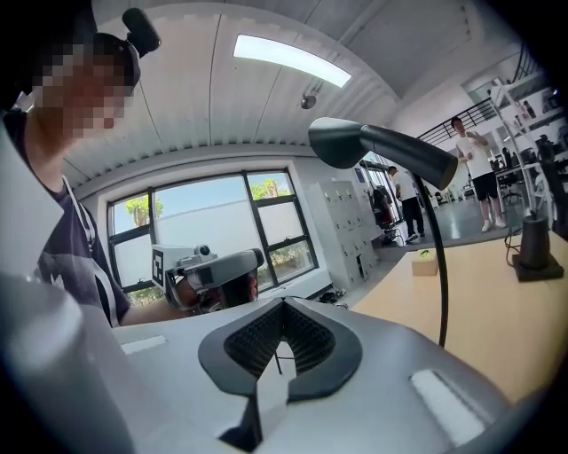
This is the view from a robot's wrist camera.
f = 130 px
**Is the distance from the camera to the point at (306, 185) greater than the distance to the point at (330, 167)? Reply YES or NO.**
NO

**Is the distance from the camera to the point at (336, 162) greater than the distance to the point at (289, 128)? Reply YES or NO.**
NO

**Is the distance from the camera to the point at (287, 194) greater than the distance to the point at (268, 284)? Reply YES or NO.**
YES

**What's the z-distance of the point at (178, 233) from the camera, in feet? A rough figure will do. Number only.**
6

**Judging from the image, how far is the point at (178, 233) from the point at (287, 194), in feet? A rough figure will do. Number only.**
7

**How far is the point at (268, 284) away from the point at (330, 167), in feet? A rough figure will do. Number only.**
9

